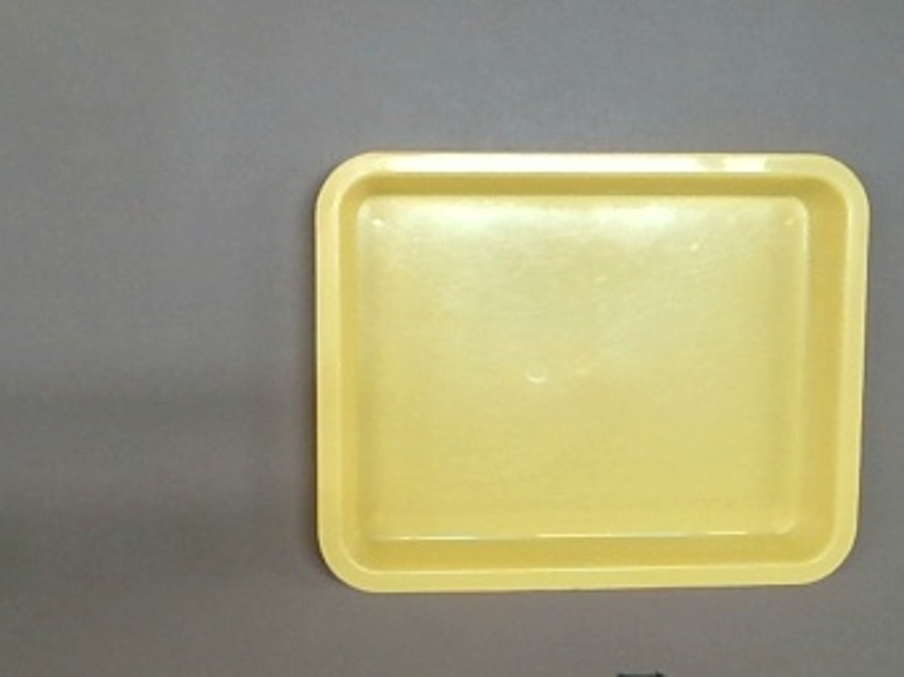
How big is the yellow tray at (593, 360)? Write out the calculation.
Actual span ~ 33.0 cm
Edge pixels: (318, 371), (860, 371)
Apparent span = 860 - 318 = 542 px
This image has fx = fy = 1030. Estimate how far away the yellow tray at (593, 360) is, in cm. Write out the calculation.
Distance = focal length * actual span / apparent span = 1030 * 33.0 / 542 = 62.7 cm
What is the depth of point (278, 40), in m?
0.61
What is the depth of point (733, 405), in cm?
64.7
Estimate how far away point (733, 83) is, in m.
0.63
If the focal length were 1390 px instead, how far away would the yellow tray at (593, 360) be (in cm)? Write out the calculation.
Distance = focal length * actual span / apparent span = 1390 * 33.0 / 542 = 84.6 cm
